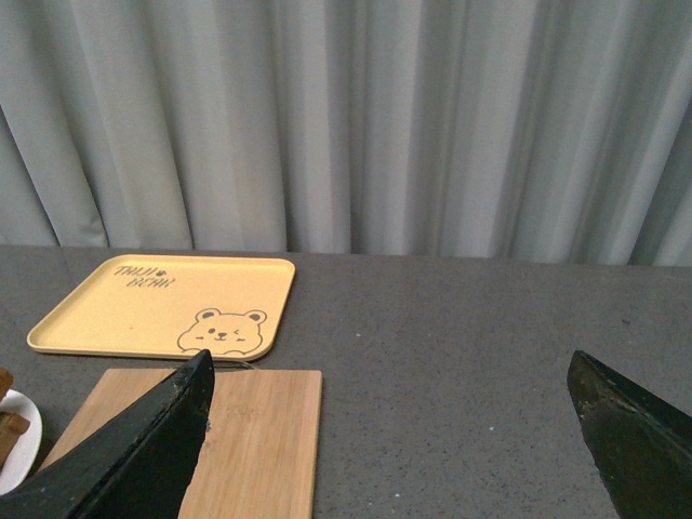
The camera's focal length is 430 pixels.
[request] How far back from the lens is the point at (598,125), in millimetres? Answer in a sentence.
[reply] The z-distance from the camera to the point at (598,125) is 618 mm.
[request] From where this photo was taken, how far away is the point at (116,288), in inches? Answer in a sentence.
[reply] Looking through the camera, the point at (116,288) is about 25.6 in away.
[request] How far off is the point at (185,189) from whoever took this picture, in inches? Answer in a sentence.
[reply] The point at (185,189) has a depth from the camera of 28.1 in.
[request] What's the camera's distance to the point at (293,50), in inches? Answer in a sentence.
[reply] Looking through the camera, the point at (293,50) is about 23.4 in away.
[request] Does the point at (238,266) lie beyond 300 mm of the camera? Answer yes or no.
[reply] yes
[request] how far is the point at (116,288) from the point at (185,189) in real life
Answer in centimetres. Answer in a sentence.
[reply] Between the point at (185,189) and the point at (116,288), the distance is 19.1 cm.
